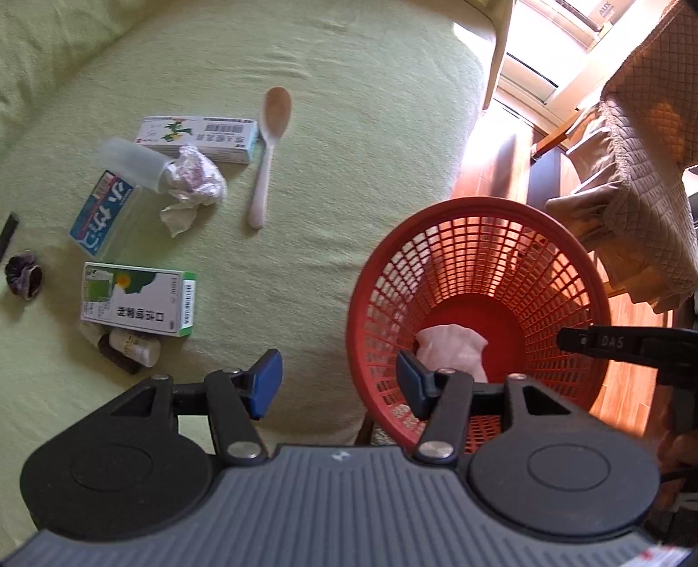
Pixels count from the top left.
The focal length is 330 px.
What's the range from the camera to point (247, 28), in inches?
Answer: Its depth is about 13.7 in.
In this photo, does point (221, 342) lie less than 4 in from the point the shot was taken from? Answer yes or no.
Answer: no
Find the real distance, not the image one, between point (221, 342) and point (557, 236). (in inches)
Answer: Around 11.6 in, point to point.
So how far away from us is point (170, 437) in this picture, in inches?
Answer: Roughly 2.4 in.
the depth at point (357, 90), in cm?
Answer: It's roughly 33.9 cm from the lens.
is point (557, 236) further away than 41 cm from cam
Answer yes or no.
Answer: no
